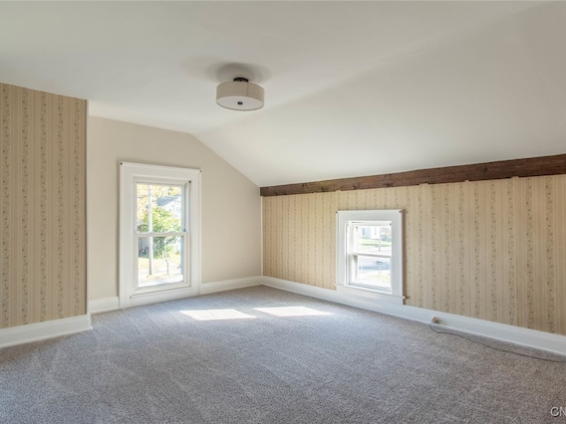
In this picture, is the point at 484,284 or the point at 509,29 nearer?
the point at 509,29

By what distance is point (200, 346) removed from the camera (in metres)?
3.22

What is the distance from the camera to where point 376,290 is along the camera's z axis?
4.59 metres

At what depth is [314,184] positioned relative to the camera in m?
5.35

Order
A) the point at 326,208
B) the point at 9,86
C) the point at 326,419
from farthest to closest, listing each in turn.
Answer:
the point at 326,208 > the point at 9,86 > the point at 326,419

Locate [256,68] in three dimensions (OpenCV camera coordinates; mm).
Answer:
(-225, -1215, 2895)

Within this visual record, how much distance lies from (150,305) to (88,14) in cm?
369

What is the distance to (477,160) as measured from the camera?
3620 millimetres

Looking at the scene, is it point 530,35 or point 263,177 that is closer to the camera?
point 530,35

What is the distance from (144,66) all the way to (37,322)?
2.71 meters

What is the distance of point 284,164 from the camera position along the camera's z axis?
5.16 metres

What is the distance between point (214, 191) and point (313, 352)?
327cm

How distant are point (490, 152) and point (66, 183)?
4.34m

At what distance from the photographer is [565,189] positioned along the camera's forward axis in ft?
10.4

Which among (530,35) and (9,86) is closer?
(530,35)

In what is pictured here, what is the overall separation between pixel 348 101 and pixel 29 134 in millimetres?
3192

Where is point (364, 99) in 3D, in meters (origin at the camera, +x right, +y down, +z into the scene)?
(0.77, -1.08, 3.31)

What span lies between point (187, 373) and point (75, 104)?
302 cm

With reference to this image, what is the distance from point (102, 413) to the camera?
2137 millimetres

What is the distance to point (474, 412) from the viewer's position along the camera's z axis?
2218mm

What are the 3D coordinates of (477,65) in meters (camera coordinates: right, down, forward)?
(1.43, -1.08, 2.58)

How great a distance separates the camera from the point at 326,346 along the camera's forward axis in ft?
10.7

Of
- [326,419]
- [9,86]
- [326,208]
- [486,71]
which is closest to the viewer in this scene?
[326,419]
